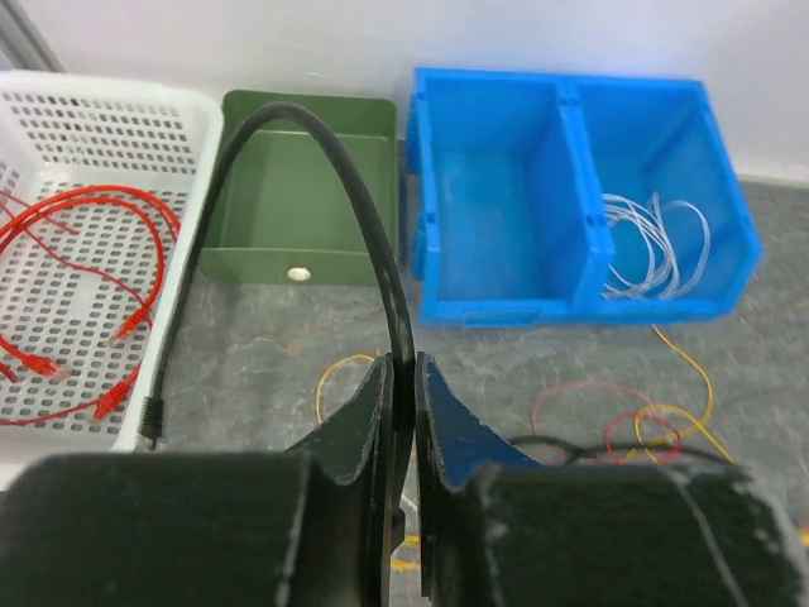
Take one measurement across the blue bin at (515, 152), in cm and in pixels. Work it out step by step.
Actual size ≈ 24.6 cm
Edge pixels: (583, 77), (583, 321)
Apparent size = 321 − 77 = 244 px
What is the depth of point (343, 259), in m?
0.456
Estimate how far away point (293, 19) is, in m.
0.485
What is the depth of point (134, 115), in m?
0.465
